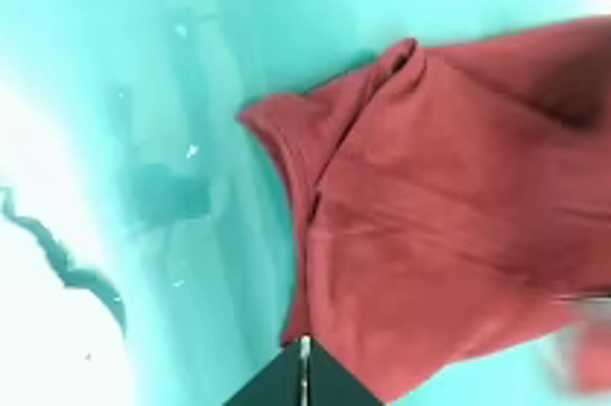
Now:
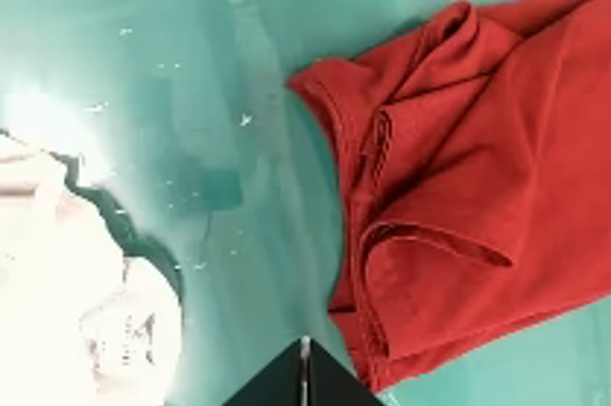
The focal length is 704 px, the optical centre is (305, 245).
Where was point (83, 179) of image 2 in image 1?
[25, 207]
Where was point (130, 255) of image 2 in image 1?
[71, 285]
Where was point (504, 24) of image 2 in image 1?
[451, 62]
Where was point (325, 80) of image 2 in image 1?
[276, 113]
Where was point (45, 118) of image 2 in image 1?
out of view
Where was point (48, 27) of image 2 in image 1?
out of view
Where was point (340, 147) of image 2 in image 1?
[292, 182]
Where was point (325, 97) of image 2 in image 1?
[276, 131]
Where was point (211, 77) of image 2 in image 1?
[161, 107]
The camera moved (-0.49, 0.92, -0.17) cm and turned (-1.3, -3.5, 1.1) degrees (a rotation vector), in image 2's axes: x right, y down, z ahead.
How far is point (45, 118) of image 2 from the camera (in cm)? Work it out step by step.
Same point in image 1: out of view, so can't triangulate
Depth by eye: about 33.7 cm
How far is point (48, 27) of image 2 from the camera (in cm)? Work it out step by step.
Same point in image 1: out of view, so can't triangulate
Depth by eye: about 33.0 cm
